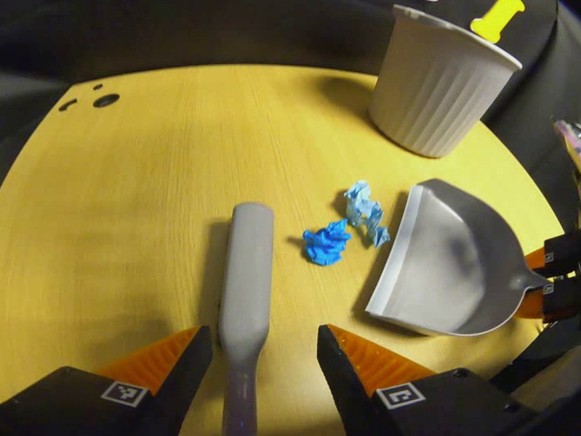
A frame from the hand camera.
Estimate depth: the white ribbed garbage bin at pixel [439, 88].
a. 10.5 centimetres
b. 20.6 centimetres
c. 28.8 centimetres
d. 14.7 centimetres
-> c.
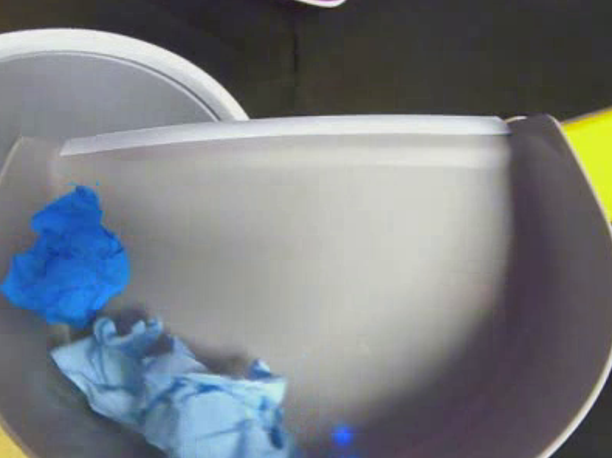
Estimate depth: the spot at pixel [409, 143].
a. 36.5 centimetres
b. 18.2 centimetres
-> b.
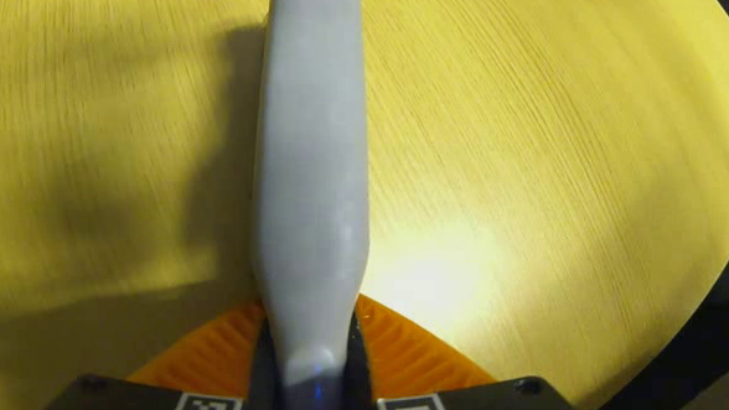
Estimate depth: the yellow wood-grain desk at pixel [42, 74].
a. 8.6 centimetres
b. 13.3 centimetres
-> b.
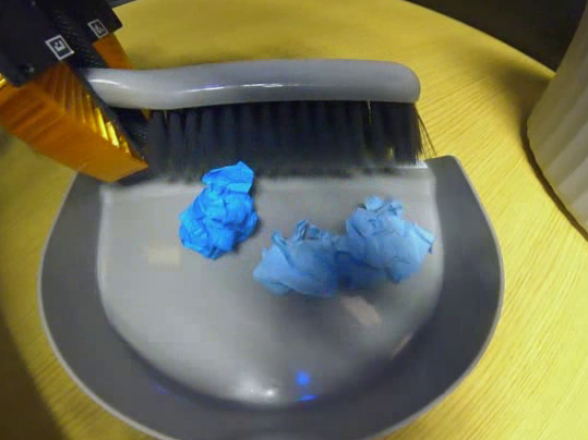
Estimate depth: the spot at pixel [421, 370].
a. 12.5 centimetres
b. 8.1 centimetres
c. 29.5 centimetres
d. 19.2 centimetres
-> a.
